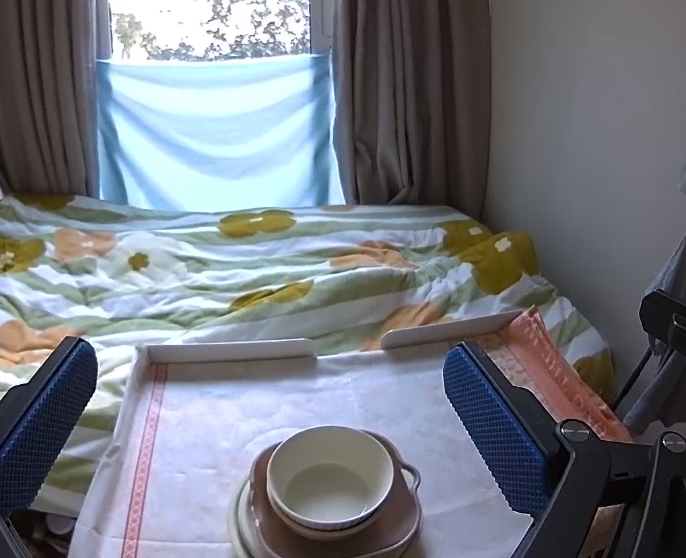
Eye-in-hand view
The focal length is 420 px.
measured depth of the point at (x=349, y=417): 0.54 m
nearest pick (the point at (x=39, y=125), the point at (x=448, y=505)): The point at (x=448, y=505)
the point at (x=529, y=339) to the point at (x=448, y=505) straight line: 0.32 m
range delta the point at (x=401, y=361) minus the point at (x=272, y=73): -0.87 m
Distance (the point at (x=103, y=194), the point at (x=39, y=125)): 0.43 m
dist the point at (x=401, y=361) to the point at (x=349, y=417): 0.14 m
